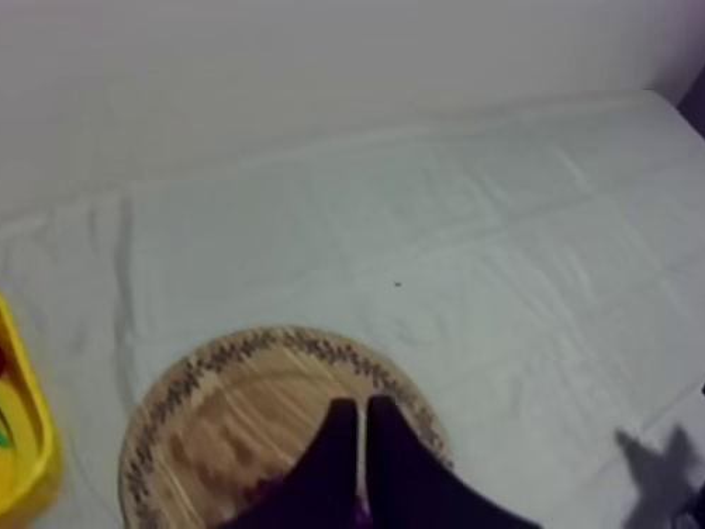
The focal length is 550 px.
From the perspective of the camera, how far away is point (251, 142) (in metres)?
0.696

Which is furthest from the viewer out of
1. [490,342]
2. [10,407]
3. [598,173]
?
[598,173]

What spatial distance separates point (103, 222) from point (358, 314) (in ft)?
1.120

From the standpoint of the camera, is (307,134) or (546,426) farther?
(307,134)

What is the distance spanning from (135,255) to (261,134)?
0.225 metres

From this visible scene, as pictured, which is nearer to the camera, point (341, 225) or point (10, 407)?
point (10, 407)

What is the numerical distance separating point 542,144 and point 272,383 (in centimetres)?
57.2

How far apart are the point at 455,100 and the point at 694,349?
0.507 m

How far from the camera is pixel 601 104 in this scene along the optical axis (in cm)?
93.0

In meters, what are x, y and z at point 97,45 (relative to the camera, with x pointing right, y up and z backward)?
(-0.265, 0.229, -0.490)

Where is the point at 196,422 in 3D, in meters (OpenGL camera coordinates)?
(-0.160, -0.162, -0.527)

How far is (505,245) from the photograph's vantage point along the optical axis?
69.6cm

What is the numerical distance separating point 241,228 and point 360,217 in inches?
5.99

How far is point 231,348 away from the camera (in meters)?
0.572

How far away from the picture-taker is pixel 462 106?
0.817 meters

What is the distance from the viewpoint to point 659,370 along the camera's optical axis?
1.989ft

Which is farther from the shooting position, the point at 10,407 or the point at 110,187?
the point at 110,187

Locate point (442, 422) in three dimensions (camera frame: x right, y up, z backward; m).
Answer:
(0.094, -0.165, -0.545)

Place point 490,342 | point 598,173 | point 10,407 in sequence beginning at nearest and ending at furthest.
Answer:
point 10,407, point 490,342, point 598,173

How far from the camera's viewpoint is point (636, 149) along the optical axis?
86.9 centimetres

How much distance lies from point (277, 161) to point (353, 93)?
0.451ft

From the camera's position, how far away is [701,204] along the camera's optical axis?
80.9 centimetres

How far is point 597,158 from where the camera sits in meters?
0.833
